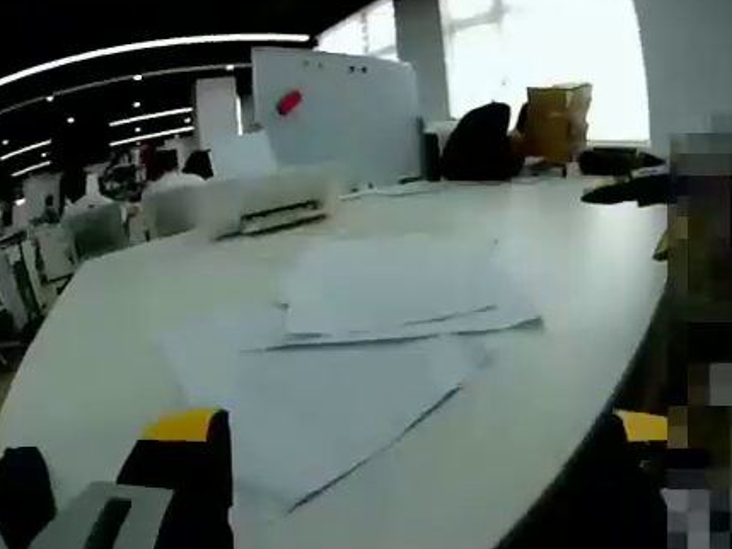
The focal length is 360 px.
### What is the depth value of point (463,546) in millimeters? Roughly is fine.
129 millimeters

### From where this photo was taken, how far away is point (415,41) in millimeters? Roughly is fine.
3134 millimeters

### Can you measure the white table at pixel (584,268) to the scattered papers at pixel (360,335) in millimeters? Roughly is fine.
307 millimeters

